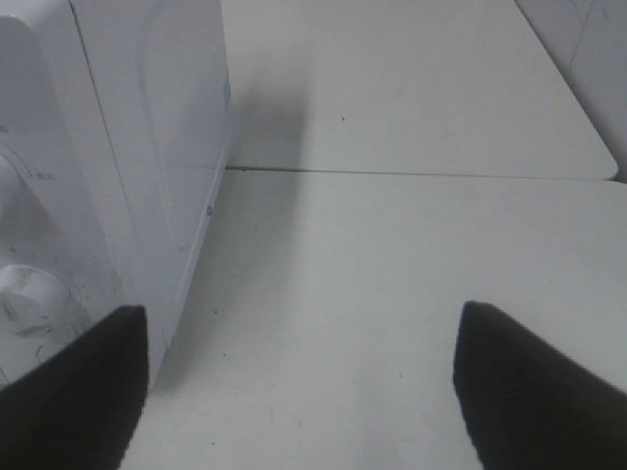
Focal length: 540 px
- To center the microwave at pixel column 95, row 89 on the gripper's axis, what sideways and vertical motion is required, in millimetres?
- 89 mm left and 33 mm up should do it.
- Given the gripper's current pointing direction, how far ahead of the fingertips is the microwave, in millimetres?
- 141 mm or so.
